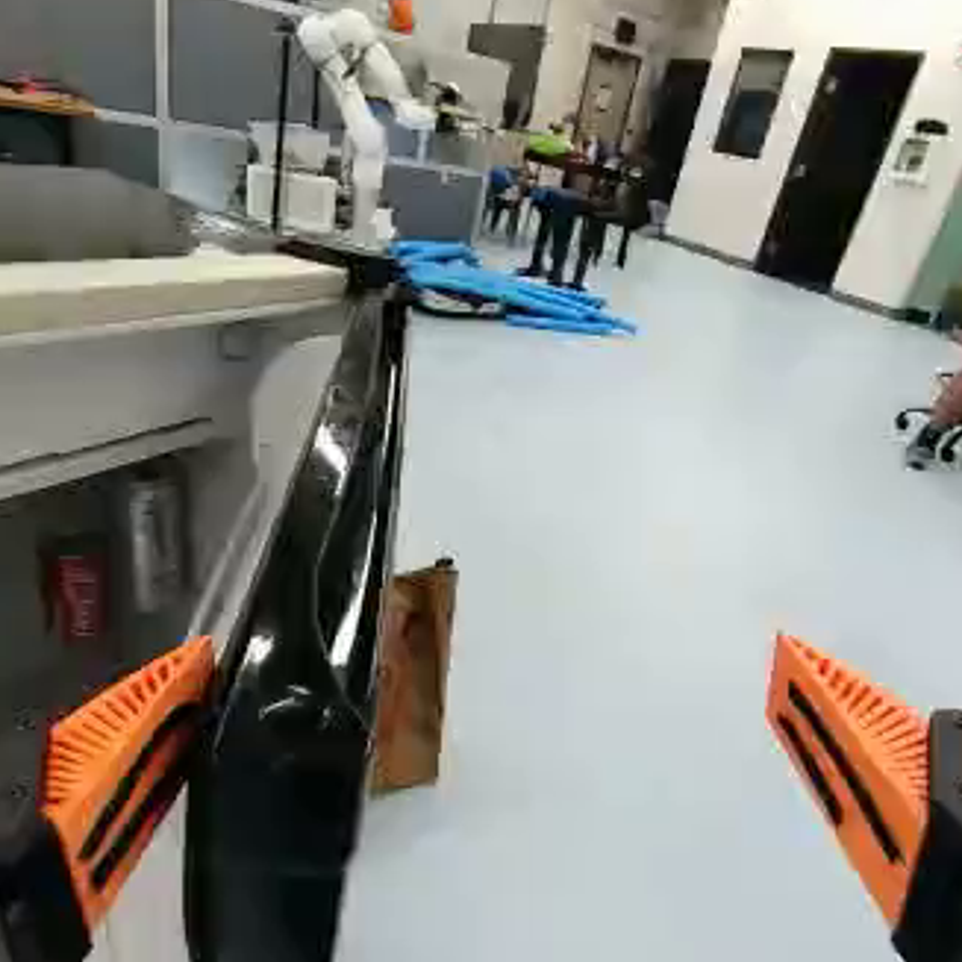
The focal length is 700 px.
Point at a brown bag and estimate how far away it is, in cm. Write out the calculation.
Location: (416, 631)
Edges: (402, 786), (423, 569)
Span in pixels = √((423 - 402)² + (786 - 569)²) = 218 px
True span ≈ 34.7 cm
Distance from the camera = focal length · true span / span in pixels = 700 · 34.7 / 218 = 111.4 cm
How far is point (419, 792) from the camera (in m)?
1.086
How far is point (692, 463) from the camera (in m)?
2.529
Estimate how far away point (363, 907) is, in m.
0.921
